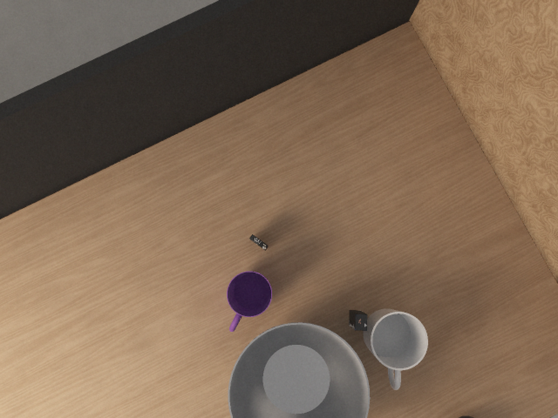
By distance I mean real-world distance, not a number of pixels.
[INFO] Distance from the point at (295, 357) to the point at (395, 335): 18.5 centimetres
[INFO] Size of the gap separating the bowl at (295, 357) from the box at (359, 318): 2.8 centimetres
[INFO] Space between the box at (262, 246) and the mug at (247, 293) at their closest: 4.1 centimetres
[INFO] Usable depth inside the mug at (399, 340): 8.5 centimetres
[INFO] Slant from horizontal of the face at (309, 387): 0 degrees
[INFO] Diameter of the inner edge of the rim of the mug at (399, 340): 8.8 centimetres
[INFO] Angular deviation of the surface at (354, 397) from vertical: 23 degrees
